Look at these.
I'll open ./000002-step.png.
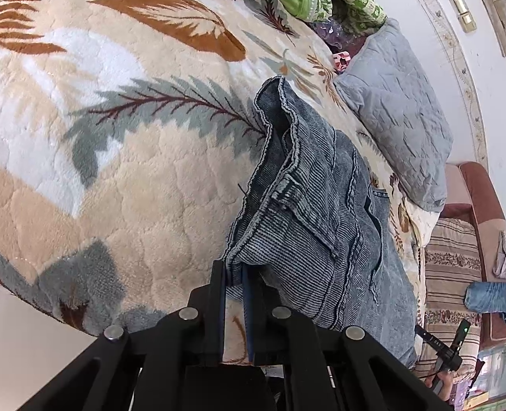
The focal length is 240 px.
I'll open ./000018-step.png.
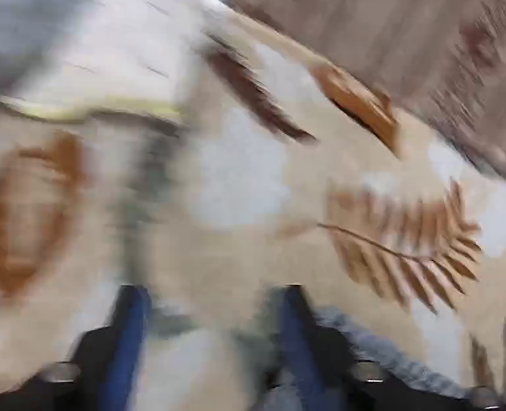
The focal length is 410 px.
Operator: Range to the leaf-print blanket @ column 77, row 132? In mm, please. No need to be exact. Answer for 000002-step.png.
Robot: 91 mm
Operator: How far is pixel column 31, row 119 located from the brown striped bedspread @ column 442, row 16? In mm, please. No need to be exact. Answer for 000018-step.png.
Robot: 468 mm
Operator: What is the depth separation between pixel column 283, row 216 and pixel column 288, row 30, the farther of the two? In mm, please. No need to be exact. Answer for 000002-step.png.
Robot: 289 mm
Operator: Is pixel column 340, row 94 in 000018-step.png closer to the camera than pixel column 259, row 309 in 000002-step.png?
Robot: no
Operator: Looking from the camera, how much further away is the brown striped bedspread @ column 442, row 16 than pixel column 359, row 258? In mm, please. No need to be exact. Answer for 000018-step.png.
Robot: 86 mm
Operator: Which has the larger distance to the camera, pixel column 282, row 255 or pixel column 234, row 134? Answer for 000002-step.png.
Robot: pixel column 234, row 134
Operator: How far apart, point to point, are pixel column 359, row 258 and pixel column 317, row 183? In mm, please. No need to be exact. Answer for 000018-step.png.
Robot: 78 mm
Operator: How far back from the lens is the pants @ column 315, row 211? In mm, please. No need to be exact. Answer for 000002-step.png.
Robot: 143 mm
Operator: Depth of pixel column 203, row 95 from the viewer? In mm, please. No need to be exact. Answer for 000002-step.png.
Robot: 159 mm
